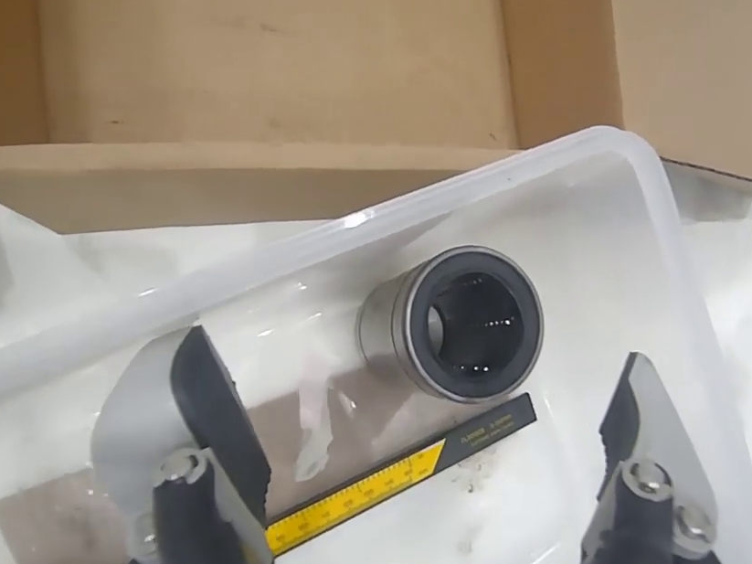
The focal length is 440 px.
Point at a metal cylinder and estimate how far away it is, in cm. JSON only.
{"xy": [407, 335], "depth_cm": 13.5}
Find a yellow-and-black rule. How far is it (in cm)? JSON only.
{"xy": [439, 452], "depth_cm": 20.8}
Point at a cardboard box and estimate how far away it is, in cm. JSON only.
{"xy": [159, 30], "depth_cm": 16.5}
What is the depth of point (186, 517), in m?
0.076
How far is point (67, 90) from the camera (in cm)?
15.4
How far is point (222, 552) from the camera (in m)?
0.073
